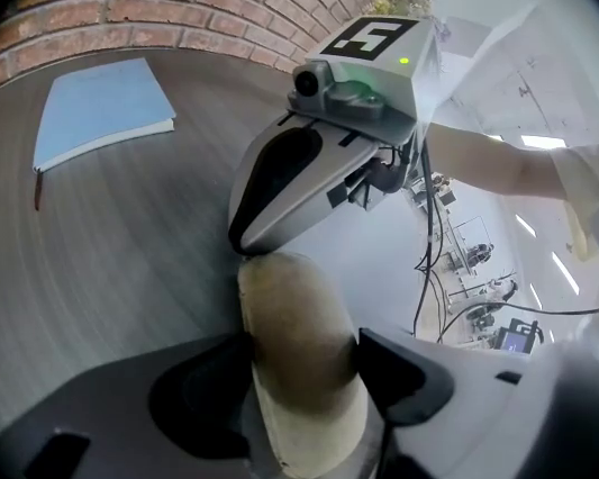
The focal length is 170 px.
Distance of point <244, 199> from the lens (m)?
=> Roughly 0.107 m from the viewpoint.
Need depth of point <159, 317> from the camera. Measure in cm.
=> The depth is 8.5 cm.
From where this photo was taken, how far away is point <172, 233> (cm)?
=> 11.3 cm or so.
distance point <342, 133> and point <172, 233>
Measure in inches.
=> 5.4 in or so.
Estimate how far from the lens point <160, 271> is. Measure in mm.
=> Roughly 98 mm from the viewpoint.
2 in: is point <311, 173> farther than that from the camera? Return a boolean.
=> True
